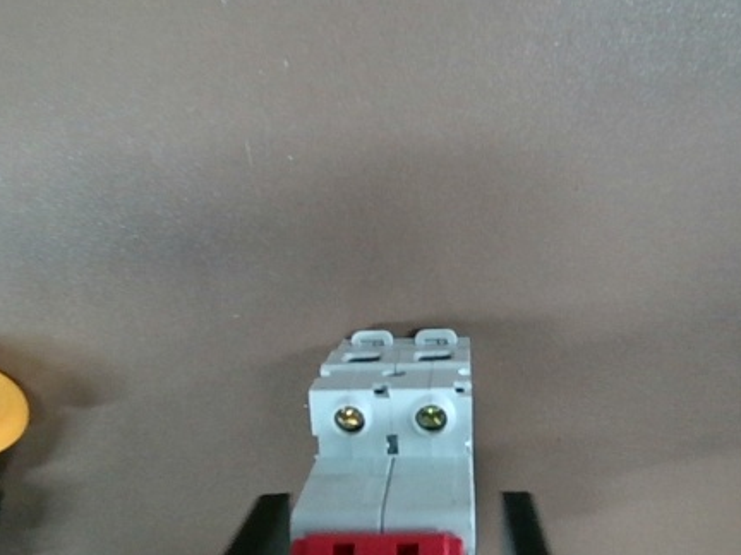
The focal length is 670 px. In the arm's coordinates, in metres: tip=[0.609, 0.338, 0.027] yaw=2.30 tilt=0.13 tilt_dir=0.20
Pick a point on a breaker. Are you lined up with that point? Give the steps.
Breaker: pixel (391, 502)
Going straight down, the gripper lands at: (394, 524)
Error right in the image ≈ 0.004 m
Error up in the image ≈ 0.025 m
Image right, in the arm's axes = (cos(yaw), sin(yaw)) = (cos(2.30), sin(2.30)) = (-0.666, 0.746)
Image up, in the arm's axes = (-sin(yaw), cos(yaw)) = (-0.746, -0.666)
Move = error right × image right + error up × image up = 0.004 × (-0.666, 0.746) + 0.025 × (-0.746, -0.666) = (-0.021, -0.014) m
New position = tip + move = (0.609, 0.338) + (-0.021, -0.014) = (0.588, 0.324) m
Distance to move = √((-0.021)² + (-0.014)²) = 0.025 m
Lined up (within 0.02 m)? 0.025 ≥ 0.02, so no
